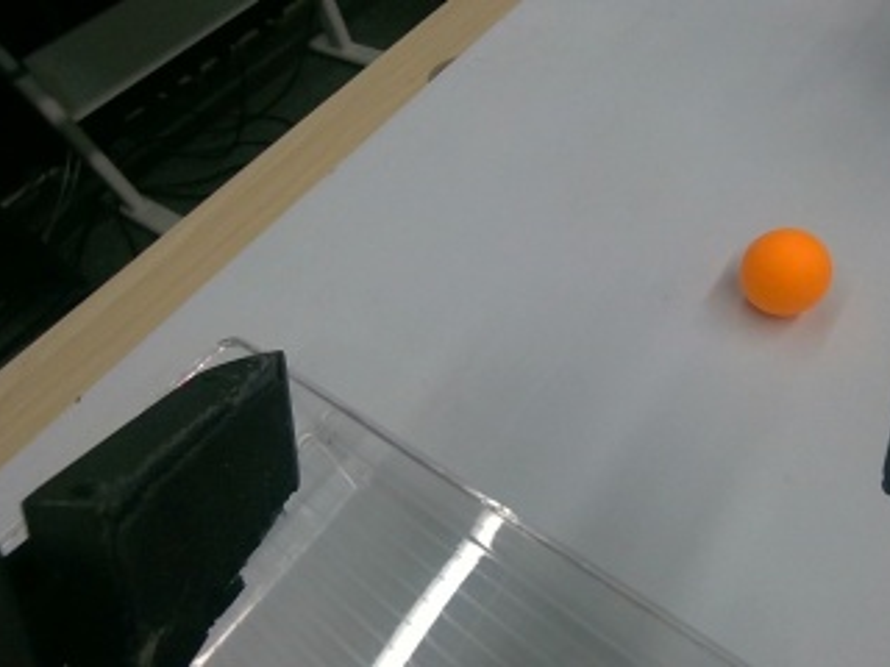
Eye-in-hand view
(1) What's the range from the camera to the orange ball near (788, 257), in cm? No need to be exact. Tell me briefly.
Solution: The orange ball near (788, 257) appears at a camera distance of 27 centimetres.
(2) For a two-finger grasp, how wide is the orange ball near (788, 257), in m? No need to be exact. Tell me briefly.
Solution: A gripper closing on the orange ball near (788, 257) needs an opening of about 0.04 metres.
